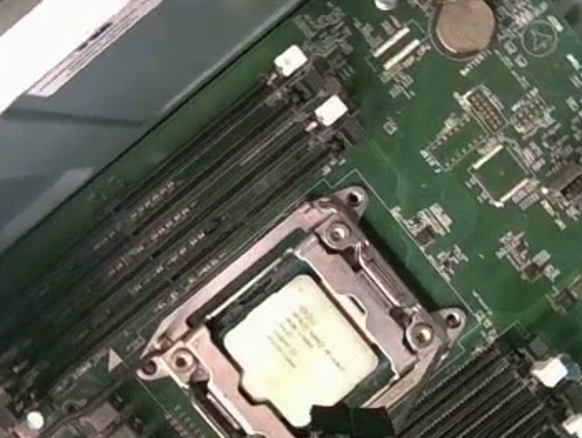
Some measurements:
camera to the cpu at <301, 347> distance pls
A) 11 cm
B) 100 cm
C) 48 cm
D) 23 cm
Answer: D)
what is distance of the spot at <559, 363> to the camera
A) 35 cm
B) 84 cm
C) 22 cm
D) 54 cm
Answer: C)
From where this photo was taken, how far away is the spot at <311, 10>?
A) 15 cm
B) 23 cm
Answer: B)
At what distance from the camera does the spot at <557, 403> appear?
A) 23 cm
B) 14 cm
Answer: A)
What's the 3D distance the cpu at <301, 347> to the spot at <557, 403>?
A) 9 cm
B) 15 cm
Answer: A)
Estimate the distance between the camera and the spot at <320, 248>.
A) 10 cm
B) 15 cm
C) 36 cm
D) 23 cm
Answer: D)
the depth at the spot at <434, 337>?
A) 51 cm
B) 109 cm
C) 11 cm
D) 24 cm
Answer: D)
